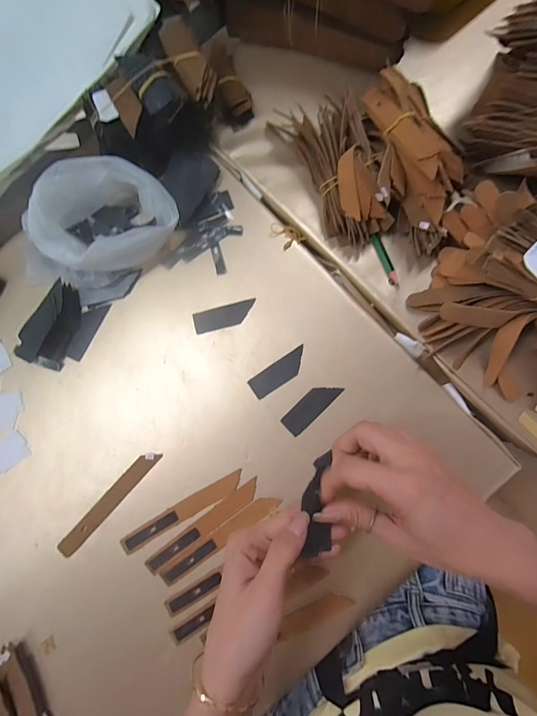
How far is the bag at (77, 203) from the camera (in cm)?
33.8
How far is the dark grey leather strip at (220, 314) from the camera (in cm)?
35.6
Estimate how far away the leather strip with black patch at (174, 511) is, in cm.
33.0
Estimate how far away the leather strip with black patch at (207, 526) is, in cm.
32.8
